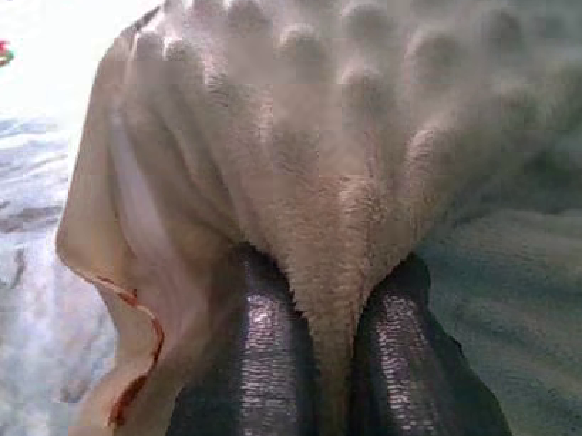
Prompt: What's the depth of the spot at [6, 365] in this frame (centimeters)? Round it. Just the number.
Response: 79

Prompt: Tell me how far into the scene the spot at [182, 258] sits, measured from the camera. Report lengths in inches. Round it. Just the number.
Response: 4

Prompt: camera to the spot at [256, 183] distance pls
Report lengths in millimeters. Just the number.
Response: 84

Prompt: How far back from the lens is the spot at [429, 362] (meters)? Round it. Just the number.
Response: 0.06

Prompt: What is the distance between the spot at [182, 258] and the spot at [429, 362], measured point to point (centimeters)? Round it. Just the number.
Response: 6

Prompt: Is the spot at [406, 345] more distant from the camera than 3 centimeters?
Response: yep

